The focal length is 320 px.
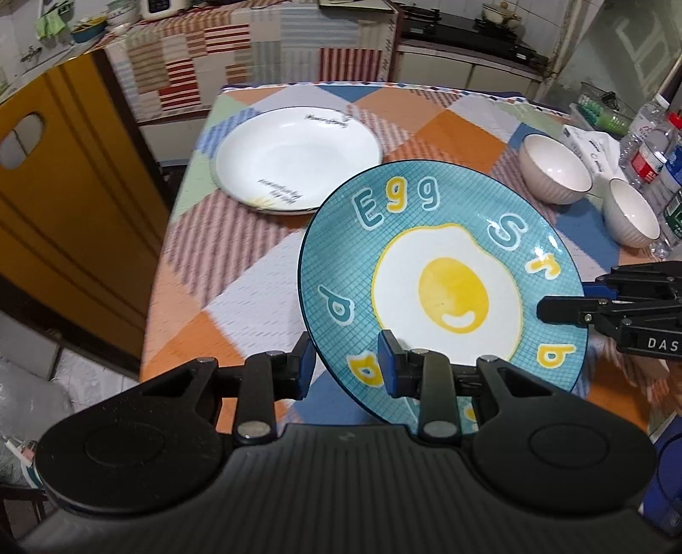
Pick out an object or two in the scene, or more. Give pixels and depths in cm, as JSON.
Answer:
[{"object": "white plate", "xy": [299, 158], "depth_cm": 38.9}, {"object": "patchwork cloth", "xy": [448, 124], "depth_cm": 46.8}]

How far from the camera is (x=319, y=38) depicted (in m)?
1.01

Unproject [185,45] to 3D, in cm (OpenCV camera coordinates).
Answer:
(-63.3, -87.1, 92.3)

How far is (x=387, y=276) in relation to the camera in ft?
0.62

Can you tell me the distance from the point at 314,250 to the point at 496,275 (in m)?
0.12

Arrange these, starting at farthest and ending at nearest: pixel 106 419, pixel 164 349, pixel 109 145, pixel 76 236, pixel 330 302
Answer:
pixel 109 145 → pixel 76 236 → pixel 164 349 → pixel 330 302 → pixel 106 419

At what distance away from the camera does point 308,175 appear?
14.66 inches

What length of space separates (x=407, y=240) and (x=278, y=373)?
0.423 ft

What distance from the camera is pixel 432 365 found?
0.310 ft

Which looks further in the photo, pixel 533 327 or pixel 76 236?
pixel 76 236

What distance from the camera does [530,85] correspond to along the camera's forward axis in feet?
3.82

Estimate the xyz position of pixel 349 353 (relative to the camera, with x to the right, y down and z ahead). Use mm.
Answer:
(3, 45, 154)

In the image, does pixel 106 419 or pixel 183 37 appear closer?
pixel 106 419

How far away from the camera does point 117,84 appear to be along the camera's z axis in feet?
1.20

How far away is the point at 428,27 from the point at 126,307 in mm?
1424

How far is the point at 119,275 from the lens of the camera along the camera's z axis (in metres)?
0.45

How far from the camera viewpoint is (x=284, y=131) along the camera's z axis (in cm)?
40.6

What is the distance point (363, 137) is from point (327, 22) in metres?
0.94
